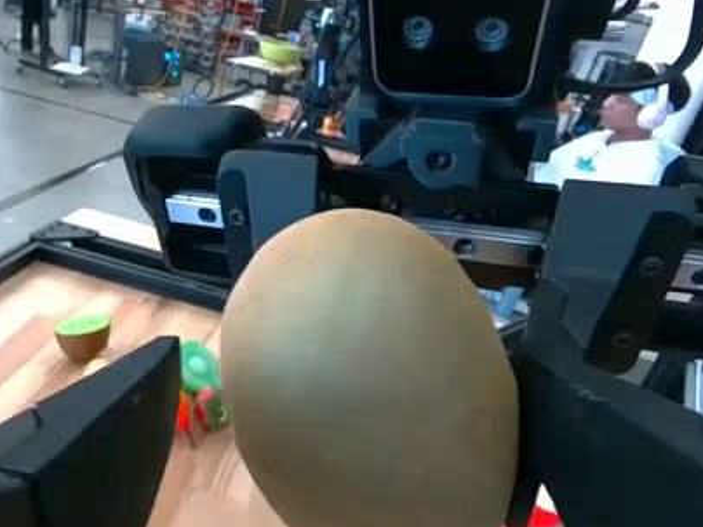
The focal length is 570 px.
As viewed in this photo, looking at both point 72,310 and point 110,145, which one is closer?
point 72,310

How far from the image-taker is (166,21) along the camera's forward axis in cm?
513.1

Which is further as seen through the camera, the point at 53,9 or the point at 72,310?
the point at 53,9

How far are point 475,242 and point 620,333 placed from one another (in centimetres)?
4.3

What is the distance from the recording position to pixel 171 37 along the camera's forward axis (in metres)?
5.176

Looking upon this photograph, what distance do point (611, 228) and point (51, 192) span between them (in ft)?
11.389

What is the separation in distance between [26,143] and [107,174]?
0.712 metres

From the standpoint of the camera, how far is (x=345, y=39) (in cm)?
166.7

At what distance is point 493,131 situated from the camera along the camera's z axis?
0.538 ft

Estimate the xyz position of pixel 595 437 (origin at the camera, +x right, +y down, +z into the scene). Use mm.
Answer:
(34, 25, 83)

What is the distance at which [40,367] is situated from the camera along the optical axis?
467 mm

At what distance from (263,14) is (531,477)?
5358 millimetres

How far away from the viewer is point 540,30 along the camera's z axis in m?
0.148

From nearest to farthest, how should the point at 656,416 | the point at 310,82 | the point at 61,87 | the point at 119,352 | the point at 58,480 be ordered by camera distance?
1. the point at 58,480
2. the point at 656,416
3. the point at 119,352
4. the point at 310,82
5. the point at 61,87

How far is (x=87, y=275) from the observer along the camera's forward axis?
628mm

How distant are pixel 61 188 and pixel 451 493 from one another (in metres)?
3.564

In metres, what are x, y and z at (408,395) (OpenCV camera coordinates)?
(0.008, 0.020, 0.085)

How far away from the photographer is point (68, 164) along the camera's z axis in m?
3.544

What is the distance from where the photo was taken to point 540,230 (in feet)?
0.534

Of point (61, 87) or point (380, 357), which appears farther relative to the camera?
point (61, 87)

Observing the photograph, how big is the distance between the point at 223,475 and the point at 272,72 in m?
1.999

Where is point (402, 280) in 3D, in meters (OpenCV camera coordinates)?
(0.008, 0.003, 0.088)

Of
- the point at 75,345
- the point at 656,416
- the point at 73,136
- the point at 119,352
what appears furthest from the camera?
the point at 73,136
